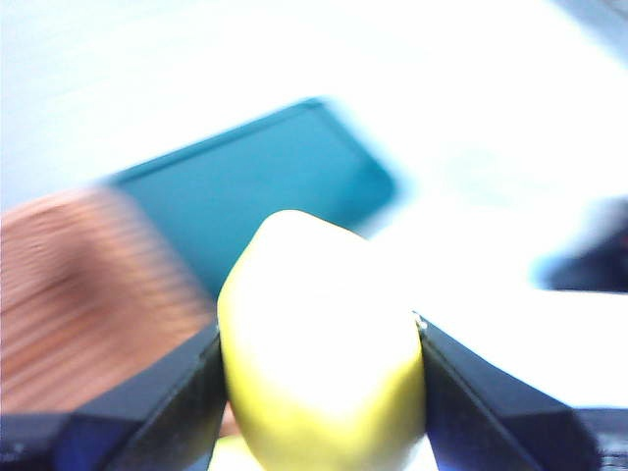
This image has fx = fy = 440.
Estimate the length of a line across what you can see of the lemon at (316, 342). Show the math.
Real span ≈ 4.9 cm
Opposite edges: (223, 353), (417, 331)
Span in the image = √((417 - 223)² + (353 - 331)²) = 195 px
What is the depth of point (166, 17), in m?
0.489
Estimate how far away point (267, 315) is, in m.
0.102
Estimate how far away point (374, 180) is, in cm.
45.7
